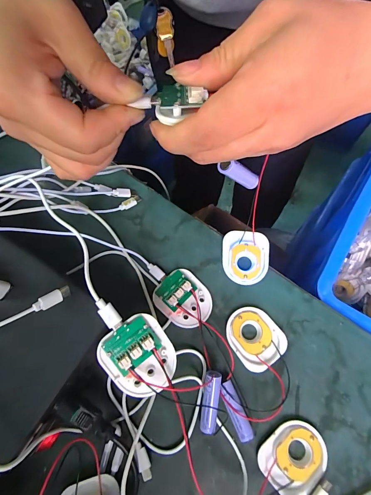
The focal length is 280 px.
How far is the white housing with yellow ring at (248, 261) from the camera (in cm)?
30.4
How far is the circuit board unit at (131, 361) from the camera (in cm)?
21.0
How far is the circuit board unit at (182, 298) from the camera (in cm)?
28.7
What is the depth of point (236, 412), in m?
0.25
